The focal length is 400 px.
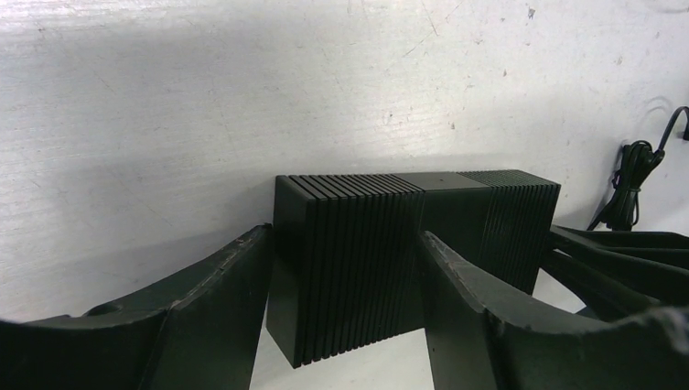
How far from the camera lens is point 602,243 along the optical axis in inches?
8.34

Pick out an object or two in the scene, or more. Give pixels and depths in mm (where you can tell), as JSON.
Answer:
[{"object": "switch", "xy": [365, 207], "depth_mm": 139}, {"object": "coiled cord", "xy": [632, 173]}]

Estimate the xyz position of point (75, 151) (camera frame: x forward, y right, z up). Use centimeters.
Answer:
(11.5, -7.7, 1.3)

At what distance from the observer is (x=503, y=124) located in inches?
7.92

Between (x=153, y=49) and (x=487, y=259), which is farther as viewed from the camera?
(x=487, y=259)

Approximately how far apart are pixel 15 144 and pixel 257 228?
0.235 ft

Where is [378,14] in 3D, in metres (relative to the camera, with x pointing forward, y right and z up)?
(0.148, 0.013, 0.068)

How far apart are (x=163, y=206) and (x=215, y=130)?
1.19 inches

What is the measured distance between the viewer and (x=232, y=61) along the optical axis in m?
0.129

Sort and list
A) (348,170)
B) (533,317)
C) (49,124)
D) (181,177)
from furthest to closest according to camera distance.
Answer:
(348,170), (181,177), (49,124), (533,317)

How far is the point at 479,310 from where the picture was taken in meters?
0.073

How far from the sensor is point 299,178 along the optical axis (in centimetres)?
14.8

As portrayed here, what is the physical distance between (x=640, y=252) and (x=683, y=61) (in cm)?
17.8

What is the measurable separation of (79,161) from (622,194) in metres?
0.317

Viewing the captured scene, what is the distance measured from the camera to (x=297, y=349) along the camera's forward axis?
0.466 ft

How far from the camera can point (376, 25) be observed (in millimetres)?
149

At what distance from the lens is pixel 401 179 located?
0.537 feet

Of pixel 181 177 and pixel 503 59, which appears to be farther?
pixel 503 59
